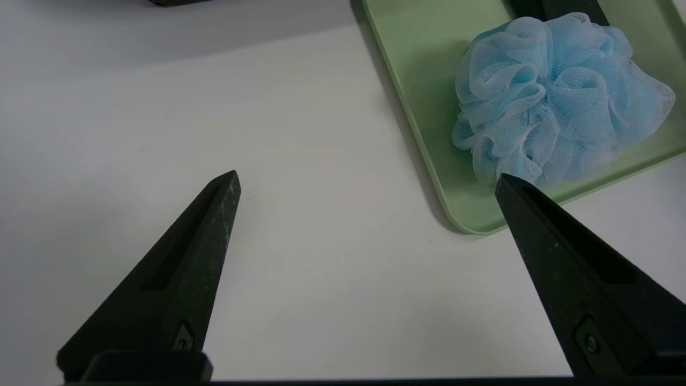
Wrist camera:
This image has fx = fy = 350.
The z-distance from the camera to the spot at pixel (609,139) is 22.6 cm.
The z-distance from the camera to the spot at pixel (684,130) is 38.2 cm.
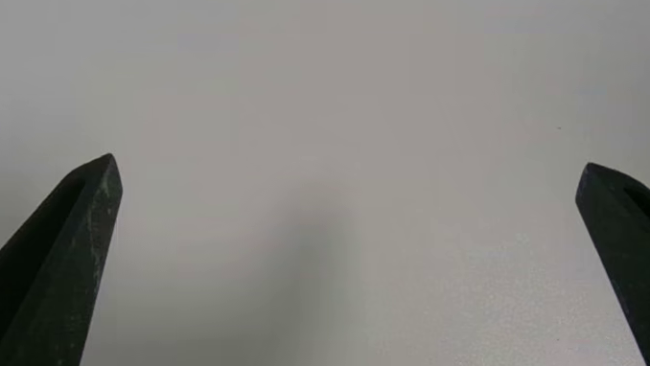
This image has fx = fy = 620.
The z-distance from the camera to the spot at pixel (338,89) is 24.6 cm.
The z-distance from the camera to the spot at pixel (65,280) is 9.1 cm.
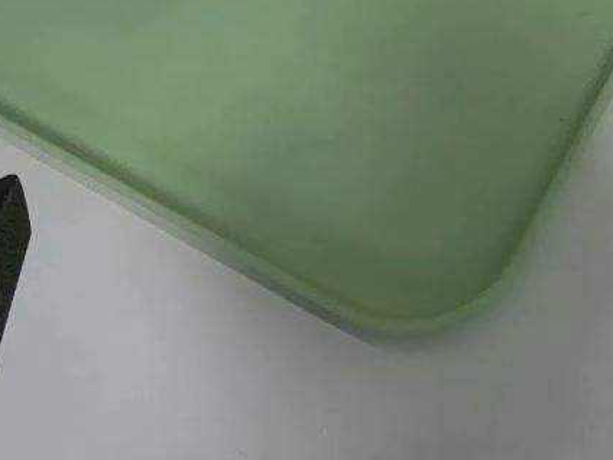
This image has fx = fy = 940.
The z-distance from the camera to the spot at pixel (88,288) is 28.5 cm.
The z-distance from the camera to the spot at pixel (26,382) is 28.2 cm.
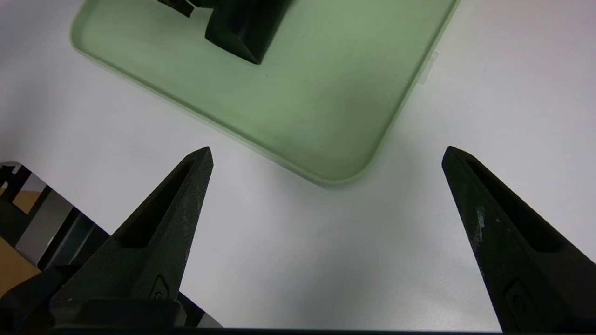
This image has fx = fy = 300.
The z-distance from the camera to the spot at pixel (222,120) is 28.6 cm.
The z-distance from the camera to the spot at pixel (538,123) is 22.0 cm.
